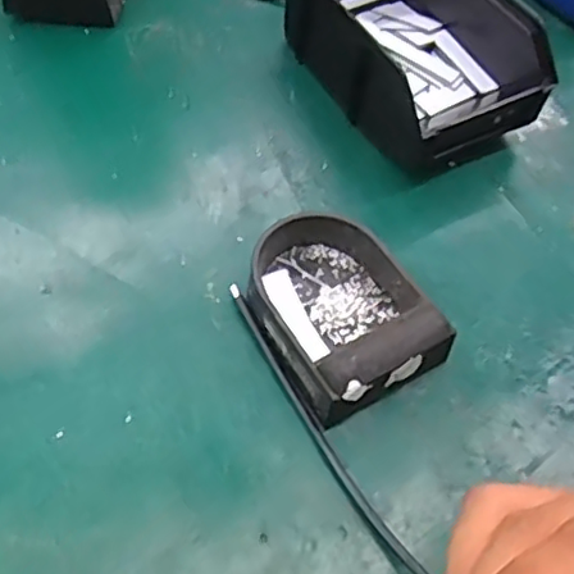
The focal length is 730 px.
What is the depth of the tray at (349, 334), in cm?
37.8
